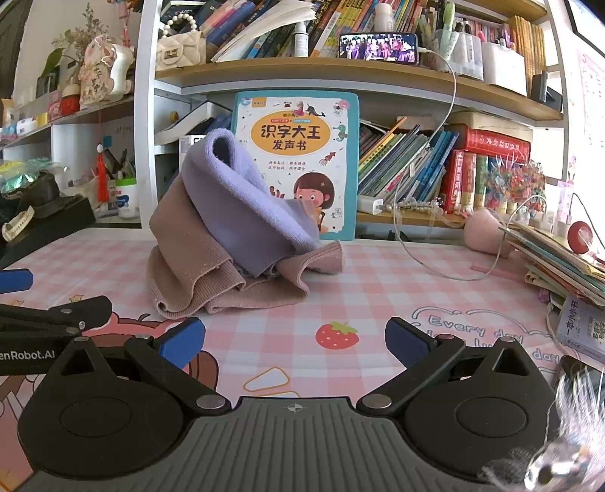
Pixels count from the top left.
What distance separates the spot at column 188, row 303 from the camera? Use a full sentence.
From where the picture was taken, the spot at column 188, row 303 is about 25.6 centimetres away.
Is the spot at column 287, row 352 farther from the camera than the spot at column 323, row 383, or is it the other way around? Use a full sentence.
Depth comparison of the spot at column 287, row 352 and the spot at column 323, row 383: the farther is the spot at column 287, row 352.
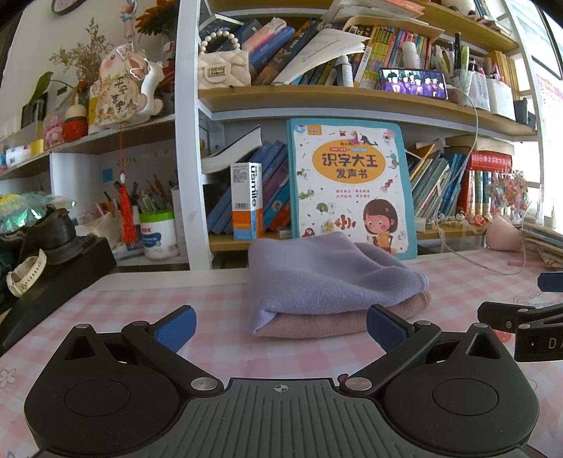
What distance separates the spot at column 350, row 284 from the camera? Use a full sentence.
From where the picture was taken, the spot at column 350, row 284 is about 23.8 centimetres away.
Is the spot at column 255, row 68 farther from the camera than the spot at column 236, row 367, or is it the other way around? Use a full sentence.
Depth comparison of the spot at column 255, row 68 and the spot at column 236, row 367: the farther is the spot at column 255, row 68.
